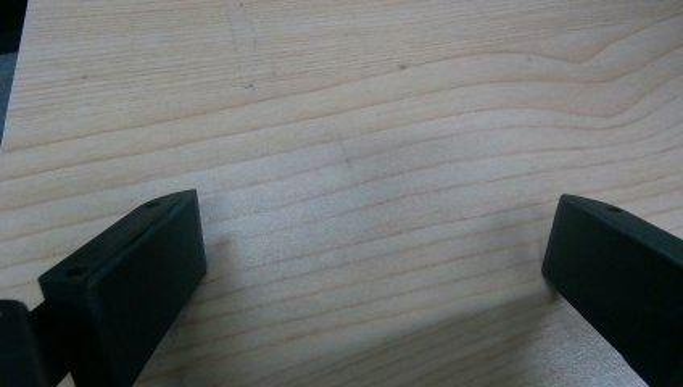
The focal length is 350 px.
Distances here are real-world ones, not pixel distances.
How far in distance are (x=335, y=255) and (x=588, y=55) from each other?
0.408 ft

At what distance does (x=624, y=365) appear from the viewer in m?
0.09

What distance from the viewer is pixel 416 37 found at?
0.14 m

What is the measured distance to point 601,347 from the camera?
92mm

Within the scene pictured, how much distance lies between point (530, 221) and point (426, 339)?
0.05 m

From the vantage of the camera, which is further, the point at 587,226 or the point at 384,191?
the point at 384,191

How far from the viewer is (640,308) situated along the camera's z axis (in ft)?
0.21

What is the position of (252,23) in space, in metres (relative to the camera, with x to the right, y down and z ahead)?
(-0.036, -0.068, 0.139)

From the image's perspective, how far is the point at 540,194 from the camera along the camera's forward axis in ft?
0.36

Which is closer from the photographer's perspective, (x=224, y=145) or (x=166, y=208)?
(x=166, y=208)

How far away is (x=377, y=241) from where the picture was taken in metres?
0.10

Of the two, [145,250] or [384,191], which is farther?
[384,191]

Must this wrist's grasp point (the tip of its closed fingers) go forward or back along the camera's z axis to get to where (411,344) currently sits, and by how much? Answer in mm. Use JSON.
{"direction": "back", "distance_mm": 22}

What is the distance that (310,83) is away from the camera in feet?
0.42

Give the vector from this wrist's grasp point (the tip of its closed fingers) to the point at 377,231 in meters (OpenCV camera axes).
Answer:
(0.001, 0.004, -0.009)

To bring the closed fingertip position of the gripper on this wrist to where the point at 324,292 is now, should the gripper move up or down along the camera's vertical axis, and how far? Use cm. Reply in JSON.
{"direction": "down", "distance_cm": 2.0}

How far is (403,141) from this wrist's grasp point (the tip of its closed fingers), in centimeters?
2.8

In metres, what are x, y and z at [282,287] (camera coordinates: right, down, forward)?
(-0.016, 0.026, 0.097)

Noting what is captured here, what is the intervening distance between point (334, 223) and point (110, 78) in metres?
0.10

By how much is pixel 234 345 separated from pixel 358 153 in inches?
2.64

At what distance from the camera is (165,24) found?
13.8cm

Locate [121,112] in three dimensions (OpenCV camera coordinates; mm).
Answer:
(-77, -28, 121)

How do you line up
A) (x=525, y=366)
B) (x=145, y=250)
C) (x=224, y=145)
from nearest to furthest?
(x=145, y=250) → (x=525, y=366) → (x=224, y=145)

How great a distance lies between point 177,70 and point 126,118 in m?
0.03

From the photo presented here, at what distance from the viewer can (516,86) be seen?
0.417ft

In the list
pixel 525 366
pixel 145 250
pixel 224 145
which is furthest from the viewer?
pixel 224 145

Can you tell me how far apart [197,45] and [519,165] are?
0.12 metres
